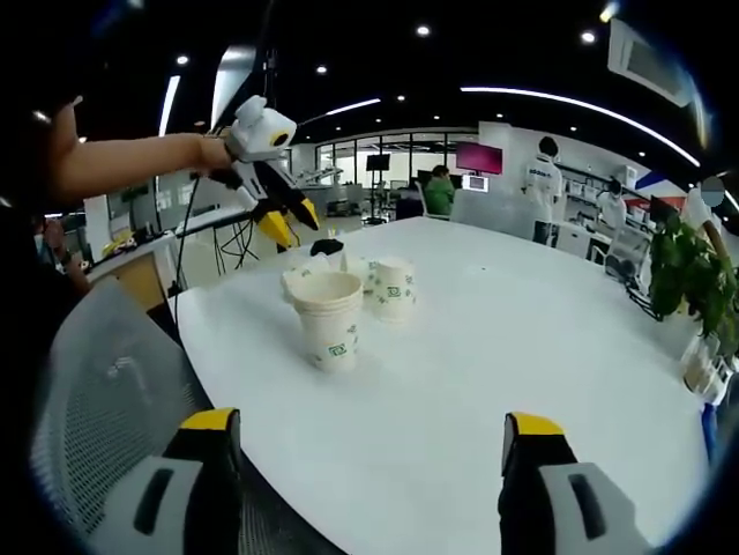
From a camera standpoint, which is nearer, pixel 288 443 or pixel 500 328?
pixel 288 443

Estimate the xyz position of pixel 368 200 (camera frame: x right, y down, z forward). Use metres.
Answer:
(-0.032, -2.060, 4.857)

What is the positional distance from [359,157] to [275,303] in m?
5.581

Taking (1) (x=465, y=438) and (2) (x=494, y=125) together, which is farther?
(2) (x=494, y=125)

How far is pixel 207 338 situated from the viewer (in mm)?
313

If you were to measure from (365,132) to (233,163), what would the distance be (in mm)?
5842

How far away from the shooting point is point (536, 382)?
0.774 feet

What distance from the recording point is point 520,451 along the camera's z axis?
65 mm

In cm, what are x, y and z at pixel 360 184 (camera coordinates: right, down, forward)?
(-20.1, -238.5, 471.6)

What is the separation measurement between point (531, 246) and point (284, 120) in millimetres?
982

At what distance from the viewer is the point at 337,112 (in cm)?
393.6

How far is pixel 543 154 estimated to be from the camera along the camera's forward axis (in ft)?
5.235

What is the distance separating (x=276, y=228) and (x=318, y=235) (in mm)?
3736

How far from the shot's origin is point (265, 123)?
213 mm

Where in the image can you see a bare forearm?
(127, 156)

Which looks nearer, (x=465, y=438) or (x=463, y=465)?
(x=463, y=465)

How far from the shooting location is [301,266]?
40.4 cm

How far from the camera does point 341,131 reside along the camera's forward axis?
4821mm
